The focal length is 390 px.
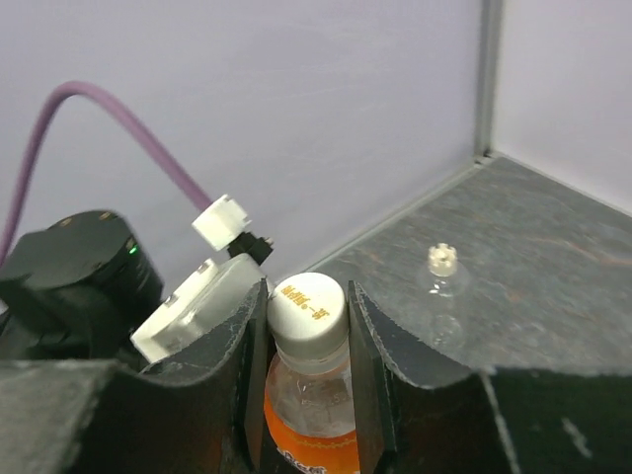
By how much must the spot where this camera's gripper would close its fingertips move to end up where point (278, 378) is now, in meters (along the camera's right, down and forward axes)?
(-0.012, 0.035, 0.003)

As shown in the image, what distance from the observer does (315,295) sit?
5.38 inches

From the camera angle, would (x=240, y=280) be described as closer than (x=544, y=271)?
Yes

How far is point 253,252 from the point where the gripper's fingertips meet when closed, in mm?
37

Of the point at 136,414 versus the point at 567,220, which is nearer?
the point at 136,414

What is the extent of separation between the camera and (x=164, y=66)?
0.492 metres

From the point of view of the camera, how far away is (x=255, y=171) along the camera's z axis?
25.19 inches

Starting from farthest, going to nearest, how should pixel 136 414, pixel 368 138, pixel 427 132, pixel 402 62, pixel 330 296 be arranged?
pixel 427 132 → pixel 368 138 → pixel 402 62 → pixel 330 296 → pixel 136 414

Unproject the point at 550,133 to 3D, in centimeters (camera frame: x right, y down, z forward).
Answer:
(45.3, -20.0, 73.2)

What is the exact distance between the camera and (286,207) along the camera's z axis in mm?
714

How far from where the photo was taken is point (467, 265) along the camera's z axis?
0.664 meters

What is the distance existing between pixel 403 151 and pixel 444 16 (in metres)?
0.246

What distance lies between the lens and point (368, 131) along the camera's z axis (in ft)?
2.346

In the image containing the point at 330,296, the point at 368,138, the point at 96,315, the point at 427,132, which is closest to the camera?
the point at 330,296

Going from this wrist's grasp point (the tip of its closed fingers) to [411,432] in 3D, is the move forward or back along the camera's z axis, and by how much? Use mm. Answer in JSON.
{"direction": "back", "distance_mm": 96}

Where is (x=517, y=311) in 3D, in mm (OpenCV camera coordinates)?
(310, 112, 584)

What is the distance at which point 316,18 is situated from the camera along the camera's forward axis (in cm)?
55.4

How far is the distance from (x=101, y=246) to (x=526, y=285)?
2.009ft

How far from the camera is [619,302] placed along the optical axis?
0.554m

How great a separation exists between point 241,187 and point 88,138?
23.1cm

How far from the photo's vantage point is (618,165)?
0.650 metres

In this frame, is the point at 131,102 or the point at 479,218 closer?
the point at 131,102

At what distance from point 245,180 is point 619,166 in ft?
2.081

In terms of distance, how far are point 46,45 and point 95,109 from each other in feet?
0.258

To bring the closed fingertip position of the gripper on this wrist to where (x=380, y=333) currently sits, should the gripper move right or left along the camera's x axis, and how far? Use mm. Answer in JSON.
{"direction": "right", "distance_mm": 18}

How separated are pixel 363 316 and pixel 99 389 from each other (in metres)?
0.081

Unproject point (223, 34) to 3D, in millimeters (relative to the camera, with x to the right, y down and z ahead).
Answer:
(-120, -269, 506)
